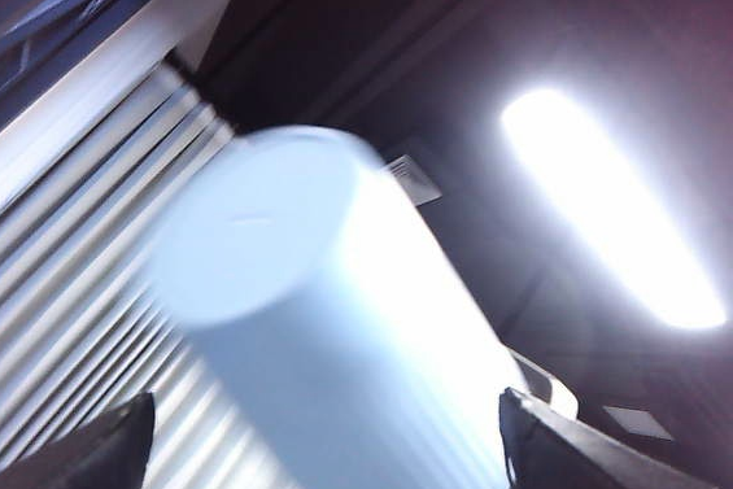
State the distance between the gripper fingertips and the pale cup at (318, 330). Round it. Estimated at 1 in.
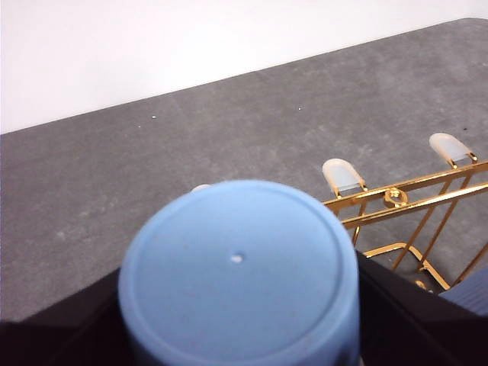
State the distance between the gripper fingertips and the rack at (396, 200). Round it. Estimated at 3 in.
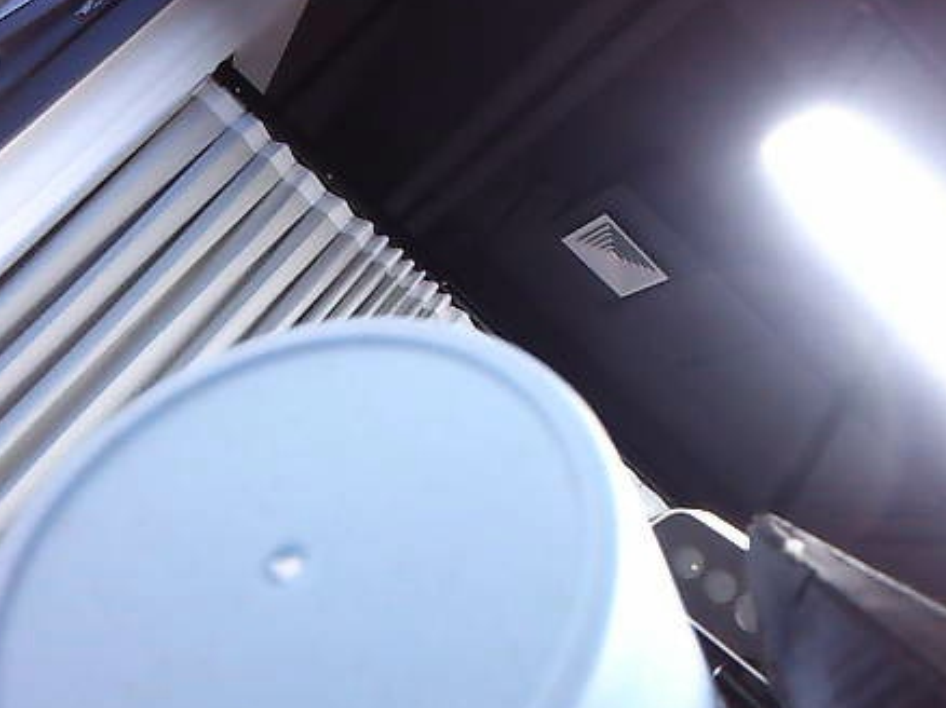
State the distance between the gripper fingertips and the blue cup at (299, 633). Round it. Estimated at 2 in.
